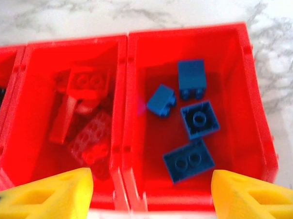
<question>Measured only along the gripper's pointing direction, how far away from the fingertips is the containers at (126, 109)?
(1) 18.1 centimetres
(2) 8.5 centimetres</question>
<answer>(2) 8.5 centimetres</answer>
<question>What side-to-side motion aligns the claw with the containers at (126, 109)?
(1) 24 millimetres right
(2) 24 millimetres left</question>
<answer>(2) 24 millimetres left</answer>
